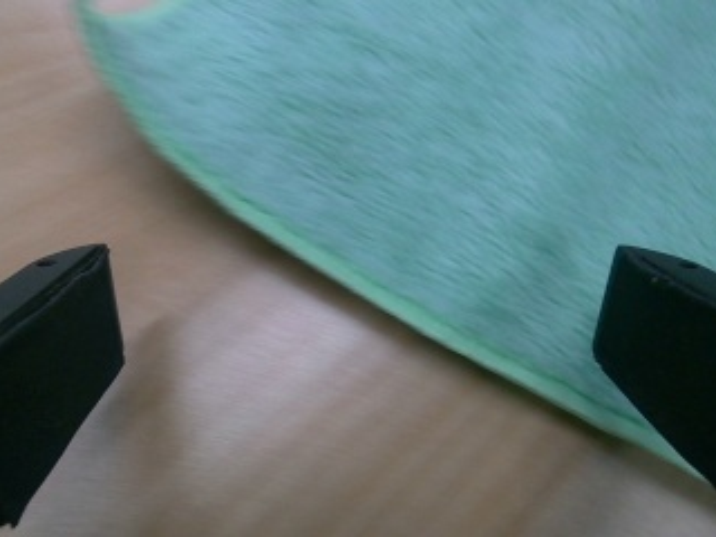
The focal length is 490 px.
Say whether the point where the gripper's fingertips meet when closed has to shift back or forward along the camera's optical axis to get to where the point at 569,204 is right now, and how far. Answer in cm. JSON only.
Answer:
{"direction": "forward", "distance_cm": 1.9}

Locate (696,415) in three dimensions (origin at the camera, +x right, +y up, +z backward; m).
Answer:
(0.048, -0.021, -0.072)

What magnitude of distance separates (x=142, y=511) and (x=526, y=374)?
0.084 metres

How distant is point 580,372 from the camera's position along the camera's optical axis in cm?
10.5

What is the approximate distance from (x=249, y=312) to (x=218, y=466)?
3.3 centimetres

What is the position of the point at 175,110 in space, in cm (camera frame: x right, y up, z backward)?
(-5.0, 4.3, -12.9)

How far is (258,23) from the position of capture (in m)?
0.143

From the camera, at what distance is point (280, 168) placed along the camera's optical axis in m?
0.124

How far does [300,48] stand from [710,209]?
0.117 metres

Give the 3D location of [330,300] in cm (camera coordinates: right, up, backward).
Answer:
(-0.7, -0.7, -11.2)

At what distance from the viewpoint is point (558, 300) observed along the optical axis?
106mm

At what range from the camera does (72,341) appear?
69 mm

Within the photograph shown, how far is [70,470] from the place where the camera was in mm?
92

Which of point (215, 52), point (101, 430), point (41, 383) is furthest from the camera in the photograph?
point (215, 52)

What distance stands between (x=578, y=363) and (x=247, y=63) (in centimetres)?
11.4

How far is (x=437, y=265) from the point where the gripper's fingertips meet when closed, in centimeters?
2.3

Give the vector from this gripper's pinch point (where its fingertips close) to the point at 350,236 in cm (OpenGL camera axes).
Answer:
(0.0, 0.3, -0.9)

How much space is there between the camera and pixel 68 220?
0.114m

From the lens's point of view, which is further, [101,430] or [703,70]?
[703,70]

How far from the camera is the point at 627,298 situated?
8.3cm

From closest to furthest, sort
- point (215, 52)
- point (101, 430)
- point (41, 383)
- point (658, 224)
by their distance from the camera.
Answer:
1. point (41, 383)
2. point (101, 430)
3. point (658, 224)
4. point (215, 52)

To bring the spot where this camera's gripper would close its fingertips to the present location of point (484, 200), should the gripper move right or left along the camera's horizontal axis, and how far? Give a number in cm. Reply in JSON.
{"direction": "right", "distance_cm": 3.4}

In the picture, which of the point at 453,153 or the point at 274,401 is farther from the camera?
the point at 453,153

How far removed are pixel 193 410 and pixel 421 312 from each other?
0.054 m

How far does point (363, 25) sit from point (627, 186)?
8.7 cm

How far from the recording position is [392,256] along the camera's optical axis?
0.117 meters

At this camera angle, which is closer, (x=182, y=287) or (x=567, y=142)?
(x=182, y=287)
